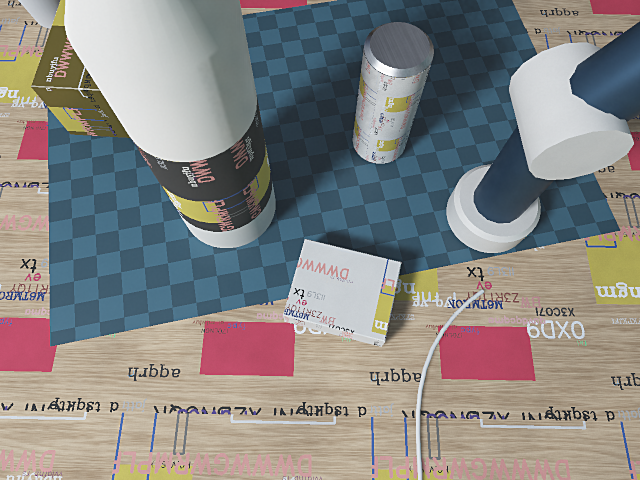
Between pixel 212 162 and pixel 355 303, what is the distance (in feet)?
0.552

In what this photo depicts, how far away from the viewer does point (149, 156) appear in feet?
1.014

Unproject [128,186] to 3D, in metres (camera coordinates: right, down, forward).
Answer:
(-0.185, -0.052, 0.469)

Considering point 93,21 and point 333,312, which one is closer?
point 93,21

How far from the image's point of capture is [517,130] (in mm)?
335

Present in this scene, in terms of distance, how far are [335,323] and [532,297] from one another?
0.182 m

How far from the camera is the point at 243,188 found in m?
0.359

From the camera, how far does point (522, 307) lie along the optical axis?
0.429 meters

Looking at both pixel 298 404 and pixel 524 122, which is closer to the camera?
pixel 524 122

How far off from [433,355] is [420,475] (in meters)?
0.094

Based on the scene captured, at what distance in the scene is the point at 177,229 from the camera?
0.453 meters

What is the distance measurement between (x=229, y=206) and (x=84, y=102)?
0.611 feet

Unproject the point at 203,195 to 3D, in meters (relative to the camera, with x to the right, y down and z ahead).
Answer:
(-0.083, -0.032, 0.346)

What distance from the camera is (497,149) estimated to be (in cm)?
48.7

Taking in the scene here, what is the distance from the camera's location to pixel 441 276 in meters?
0.439

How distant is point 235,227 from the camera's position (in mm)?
407

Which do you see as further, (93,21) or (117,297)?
(117,297)
